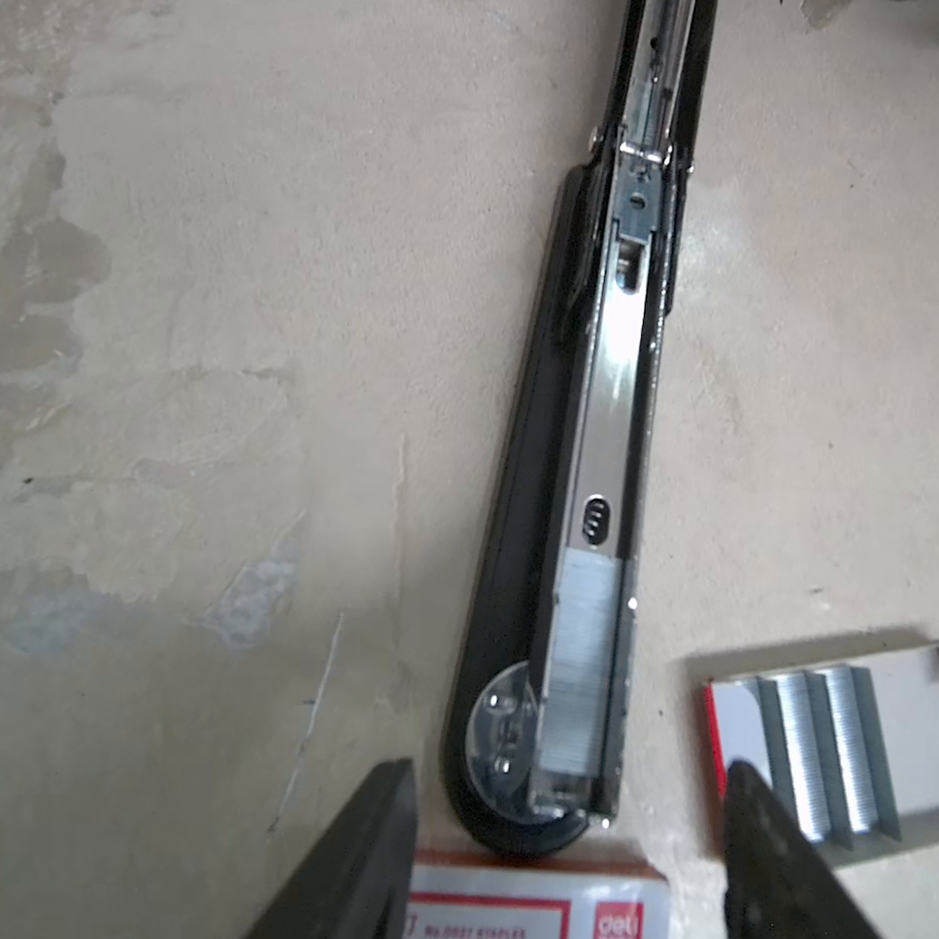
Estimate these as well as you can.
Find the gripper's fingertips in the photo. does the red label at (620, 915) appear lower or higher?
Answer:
lower
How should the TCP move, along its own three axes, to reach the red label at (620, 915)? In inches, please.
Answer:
right: 0.5 inches, down: 2.2 inches, forward: 0.6 inches
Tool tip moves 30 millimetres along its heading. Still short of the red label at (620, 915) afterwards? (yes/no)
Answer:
no
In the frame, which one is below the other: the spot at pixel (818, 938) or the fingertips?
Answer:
the spot at pixel (818, 938)
